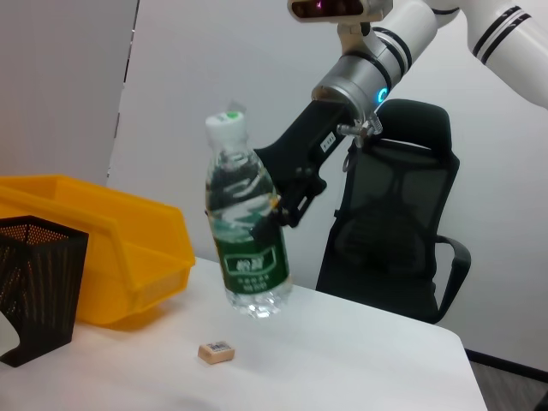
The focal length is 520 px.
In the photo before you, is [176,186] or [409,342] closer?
[409,342]

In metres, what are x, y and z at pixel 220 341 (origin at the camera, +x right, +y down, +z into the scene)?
(-0.053, 0.148, 0.580)

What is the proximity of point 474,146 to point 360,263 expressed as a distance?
75.7cm

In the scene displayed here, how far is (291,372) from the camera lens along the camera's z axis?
543mm

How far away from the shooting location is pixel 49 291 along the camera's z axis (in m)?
0.46

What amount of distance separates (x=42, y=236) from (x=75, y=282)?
0.06 m

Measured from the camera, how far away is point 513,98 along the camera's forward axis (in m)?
2.32

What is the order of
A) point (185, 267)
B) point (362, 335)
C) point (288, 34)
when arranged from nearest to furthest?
point (185, 267), point (362, 335), point (288, 34)

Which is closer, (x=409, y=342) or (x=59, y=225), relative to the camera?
(x=59, y=225)

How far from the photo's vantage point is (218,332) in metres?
0.60

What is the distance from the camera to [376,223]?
222.7 centimetres

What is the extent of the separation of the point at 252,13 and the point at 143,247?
424mm

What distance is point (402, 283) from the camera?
216.5cm

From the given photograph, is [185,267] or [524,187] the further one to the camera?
[524,187]

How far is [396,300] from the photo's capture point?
198.6cm

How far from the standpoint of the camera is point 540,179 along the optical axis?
2.36 m

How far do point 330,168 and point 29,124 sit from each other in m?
0.46

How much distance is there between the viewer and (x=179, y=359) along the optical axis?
0.52 m

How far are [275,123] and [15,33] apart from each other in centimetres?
39.9

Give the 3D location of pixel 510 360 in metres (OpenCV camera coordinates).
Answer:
(1.162, 0.731, 2.523)

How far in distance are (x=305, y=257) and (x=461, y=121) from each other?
1.74 m

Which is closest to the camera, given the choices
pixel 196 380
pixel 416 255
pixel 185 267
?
pixel 196 380

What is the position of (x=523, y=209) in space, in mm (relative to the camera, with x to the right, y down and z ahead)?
(1160, 8, 2391)
